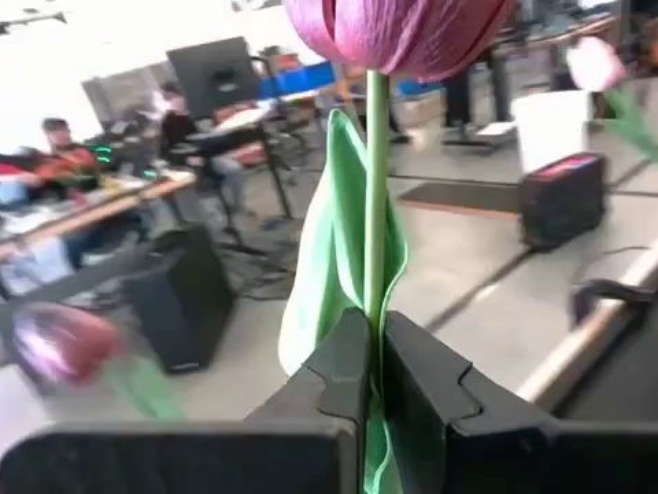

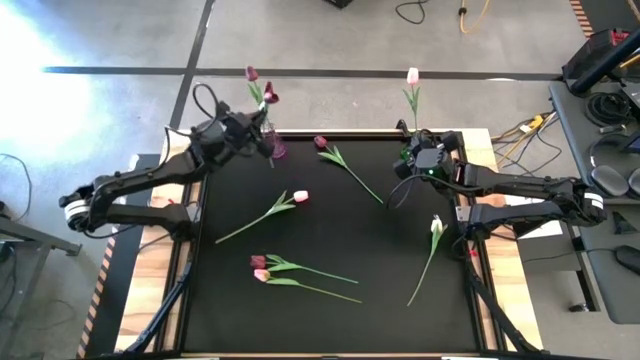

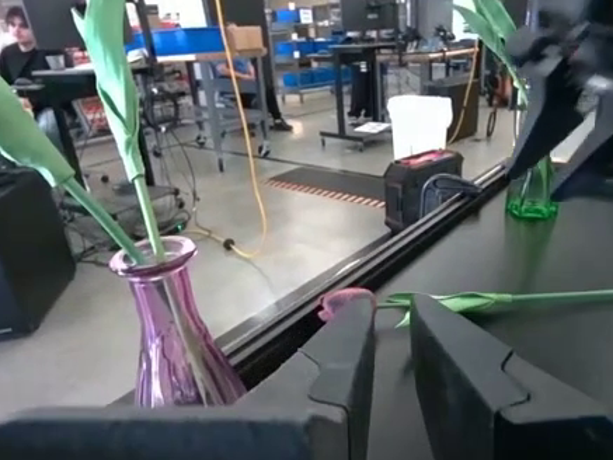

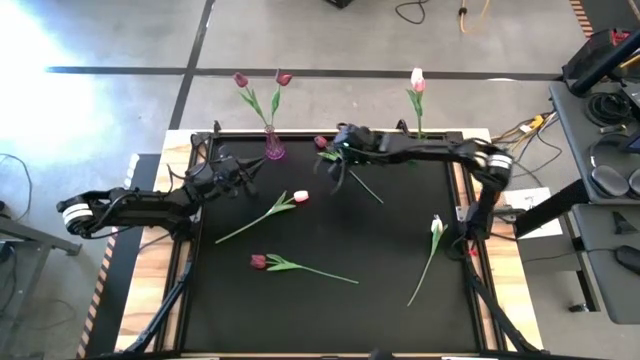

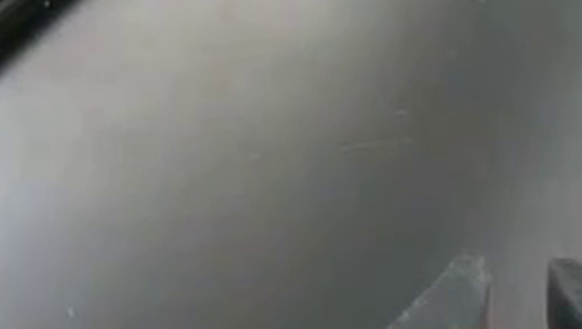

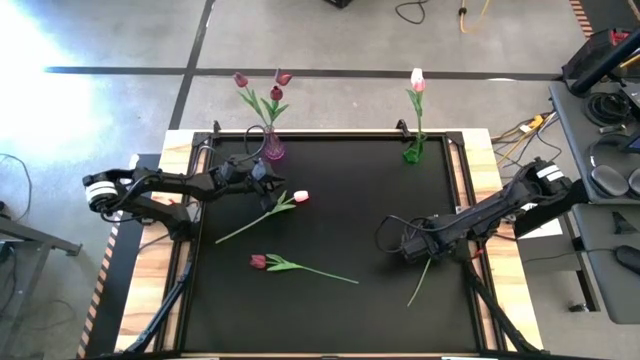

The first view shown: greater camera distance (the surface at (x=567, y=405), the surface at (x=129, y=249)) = the surface at (x=129, y=249)
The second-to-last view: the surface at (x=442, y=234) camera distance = 0.20 m
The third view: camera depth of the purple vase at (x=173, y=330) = 0.20 m
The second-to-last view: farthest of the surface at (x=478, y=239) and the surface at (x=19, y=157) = the surface at (x=19, y=157)
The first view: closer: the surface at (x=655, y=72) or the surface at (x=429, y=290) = the surface at (x=429, y=290)
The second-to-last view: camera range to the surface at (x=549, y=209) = 0.20 m
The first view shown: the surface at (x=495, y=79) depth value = 4.17 m
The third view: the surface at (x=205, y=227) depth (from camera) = 2.87 m
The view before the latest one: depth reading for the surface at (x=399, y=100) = 0.24 m
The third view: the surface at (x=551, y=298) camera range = 0.38 m
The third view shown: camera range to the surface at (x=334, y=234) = 2.58 m
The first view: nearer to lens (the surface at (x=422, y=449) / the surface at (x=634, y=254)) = the surface at (x=422, y=449)
